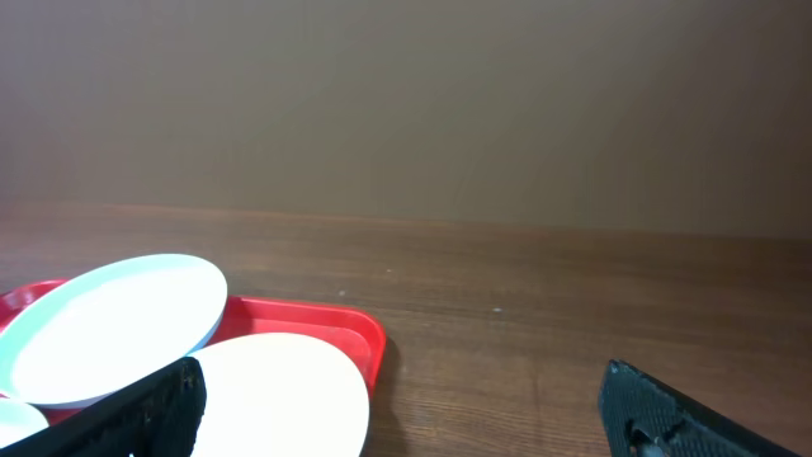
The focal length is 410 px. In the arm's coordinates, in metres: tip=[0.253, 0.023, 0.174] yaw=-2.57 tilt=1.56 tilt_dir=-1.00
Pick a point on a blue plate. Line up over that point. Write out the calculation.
Blue plate: at (114, 328)
Where the gripper would land: below the image
Error right in the image ≈ -0.268 m
Error up in the image ≈ 0.232 m
Image right, in the arm's axes = (cos(yaw), sin(yaw)) = (cos(-2.57), sin(-2.57)) = (-0.841, -0.541)
Image up, in the arm's axes = (-sin(yaw), cos(yaw)) = (0.541, -0.841)
Move = error right × image right + error up × image up = -0.268 × (-0.841, -0.541) + 0.232 × (0.541, -0.841) = (0.351, -0.050) m
Goal = tip + move = (0.253, 0.023) + (0.351, -0.050) = (0.604, -0.027) m
Distance to move = √(0.351² + (-0.050)²) = 0.355 m
Lined up already (within 0.02 m)? 0.355 ≥ 0.02, so no
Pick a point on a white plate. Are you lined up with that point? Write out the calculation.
White plate: at (286, 394)
Where the gripper would land: below the image
Error right in the image ≈ -0.089 m
Error up in the image ≈ 0.159 m
Image right, in the arm's axes = (cos(yaw), sin(yaw)) = (cos(-2.57), sin(-2.57)) = (-0.841, -0.541)
Image up, in the arm's axes = (-sin(yaw), cos(yaw)) = (0.541, -0.841)
Move = error right × image right + error up × image up = -0.089 × (-0.841, -0.541) + 0.159 × (0.541, -0.841) = (0.161, -0.086) m
Goal = tip + move = (0.253, 0.023) + (0.161, -0.086) = (0.414, -0.063) m
Distance to move = √(0.161² + (-0.086)²) = 0.183 m
Lined up (within 0.02 m)? 0.183 ≥ 0.02, so no
